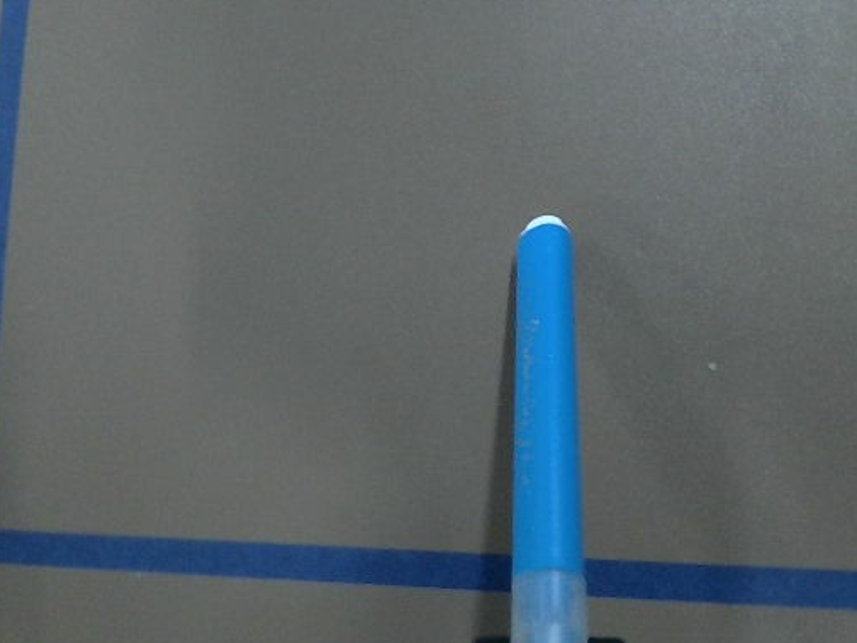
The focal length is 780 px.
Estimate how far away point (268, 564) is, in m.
0.224
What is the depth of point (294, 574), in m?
0.223
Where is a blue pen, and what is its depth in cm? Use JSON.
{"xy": [550, 569], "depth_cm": 15.1}
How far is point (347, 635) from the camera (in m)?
0.218
